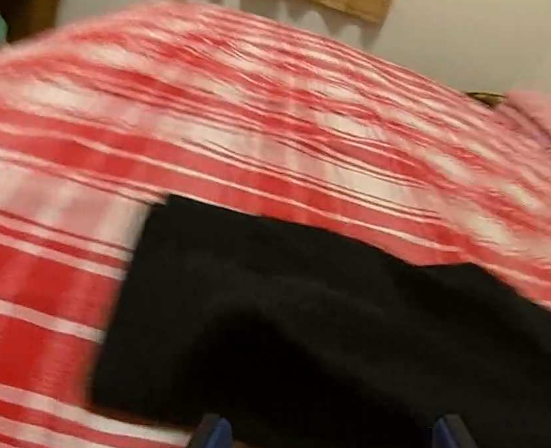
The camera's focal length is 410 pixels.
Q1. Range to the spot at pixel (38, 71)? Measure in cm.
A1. Approximately 35cm.

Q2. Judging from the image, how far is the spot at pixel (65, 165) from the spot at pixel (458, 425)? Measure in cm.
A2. Approximately 25cm.

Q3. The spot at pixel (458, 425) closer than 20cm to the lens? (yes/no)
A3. Yes.

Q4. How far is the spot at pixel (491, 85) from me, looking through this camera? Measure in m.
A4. Approximately 2.23m.

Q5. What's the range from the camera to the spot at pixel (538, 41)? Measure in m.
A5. Approximately 2.03m.

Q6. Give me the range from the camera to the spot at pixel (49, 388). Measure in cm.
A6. Approximately 13cm.

